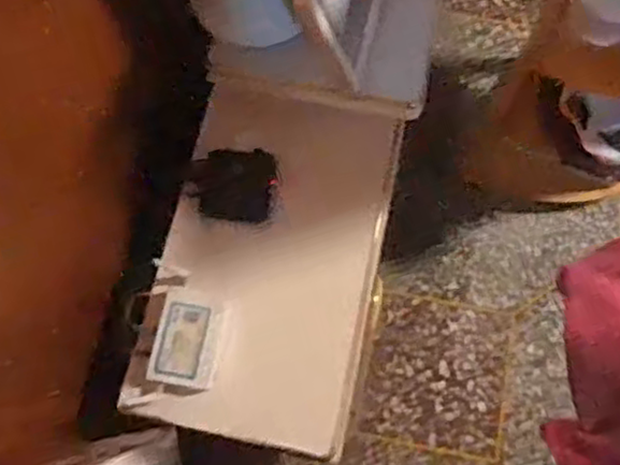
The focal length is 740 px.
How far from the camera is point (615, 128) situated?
102.4 centimetres

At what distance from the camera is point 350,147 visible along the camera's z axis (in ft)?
3.935

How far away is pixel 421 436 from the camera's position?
1423 millimetres

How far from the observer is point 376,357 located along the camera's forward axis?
144.5 centimetres

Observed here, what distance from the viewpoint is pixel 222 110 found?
3.802ft

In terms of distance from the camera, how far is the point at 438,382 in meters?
1.435

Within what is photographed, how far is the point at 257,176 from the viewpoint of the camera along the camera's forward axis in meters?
1.194

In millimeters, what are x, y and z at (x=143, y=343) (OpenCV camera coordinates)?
(-246, 158, 1156)

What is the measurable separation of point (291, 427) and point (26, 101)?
1.974ft

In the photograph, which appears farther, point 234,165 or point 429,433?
point 429,433

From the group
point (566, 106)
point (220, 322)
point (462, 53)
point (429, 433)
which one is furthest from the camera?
point (462, 53)

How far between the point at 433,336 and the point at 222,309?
18.93 inches

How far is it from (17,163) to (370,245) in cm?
54.7

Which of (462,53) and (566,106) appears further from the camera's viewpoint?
(462,53)

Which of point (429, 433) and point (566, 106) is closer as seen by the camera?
point (566, 106)

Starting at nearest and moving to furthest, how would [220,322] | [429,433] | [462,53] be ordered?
[220,322] → [429,433] → [462,53]

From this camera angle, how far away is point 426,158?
4.766 feet

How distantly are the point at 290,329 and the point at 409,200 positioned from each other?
1.386ft

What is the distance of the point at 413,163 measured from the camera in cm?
146.4

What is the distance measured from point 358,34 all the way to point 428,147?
0.450 metres

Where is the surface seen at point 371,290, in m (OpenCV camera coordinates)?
(0.102, 0.090, 1.239)

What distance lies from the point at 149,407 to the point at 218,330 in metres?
0.142

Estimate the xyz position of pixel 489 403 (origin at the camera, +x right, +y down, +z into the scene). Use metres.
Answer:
(0.333, 0.307, 1.415)
